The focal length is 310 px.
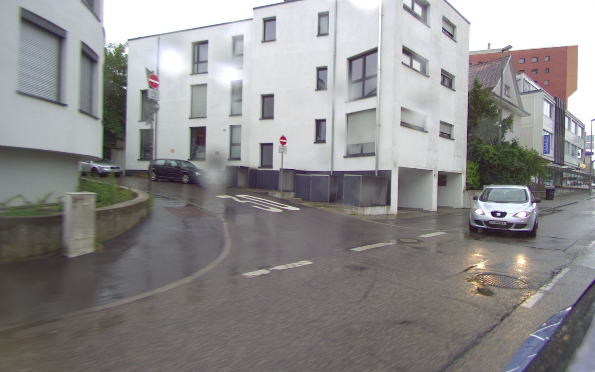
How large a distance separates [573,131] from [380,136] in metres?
44.6

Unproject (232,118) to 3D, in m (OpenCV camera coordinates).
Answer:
(-3.98, -4.01, 20.09)

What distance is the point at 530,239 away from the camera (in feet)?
28.4

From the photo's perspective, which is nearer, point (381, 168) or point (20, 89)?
point (20, 89)

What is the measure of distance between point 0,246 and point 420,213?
562 inches

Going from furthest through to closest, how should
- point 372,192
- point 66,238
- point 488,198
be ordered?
point 372,192, point 488,198, point 66,238

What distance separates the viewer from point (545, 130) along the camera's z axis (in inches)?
1303

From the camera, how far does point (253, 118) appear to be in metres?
18.5

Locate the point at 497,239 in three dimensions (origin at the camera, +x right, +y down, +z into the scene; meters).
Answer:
(5.71, 1.55, 8.60)

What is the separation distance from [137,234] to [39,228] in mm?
1817

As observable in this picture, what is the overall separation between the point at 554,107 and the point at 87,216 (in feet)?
156

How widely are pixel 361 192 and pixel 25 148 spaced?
1044cm

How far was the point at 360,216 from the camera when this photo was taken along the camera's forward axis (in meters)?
11.6

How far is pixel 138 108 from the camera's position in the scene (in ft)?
74.7

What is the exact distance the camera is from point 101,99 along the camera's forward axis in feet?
30.9

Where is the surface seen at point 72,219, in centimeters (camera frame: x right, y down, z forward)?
(-387, 63, 538)

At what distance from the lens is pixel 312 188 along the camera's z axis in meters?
14.8

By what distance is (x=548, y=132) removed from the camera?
1466 inches

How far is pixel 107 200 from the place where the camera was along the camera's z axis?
691 cm

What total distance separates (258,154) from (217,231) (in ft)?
36.5

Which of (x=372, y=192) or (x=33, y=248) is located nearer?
(x=33, y=248)

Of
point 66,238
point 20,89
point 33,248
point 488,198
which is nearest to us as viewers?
point 33,248

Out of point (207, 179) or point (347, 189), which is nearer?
point (347, 189)
